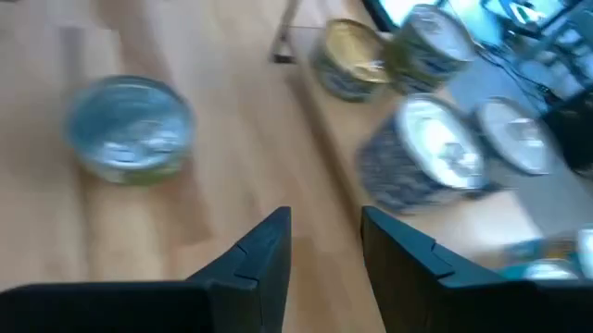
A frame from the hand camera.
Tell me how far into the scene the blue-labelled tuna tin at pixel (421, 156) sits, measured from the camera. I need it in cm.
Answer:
About 21.1 cm.
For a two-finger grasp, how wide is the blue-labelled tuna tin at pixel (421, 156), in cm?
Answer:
About 9.5 cm.
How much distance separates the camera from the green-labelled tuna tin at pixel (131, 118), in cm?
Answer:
About 22.7 cm.
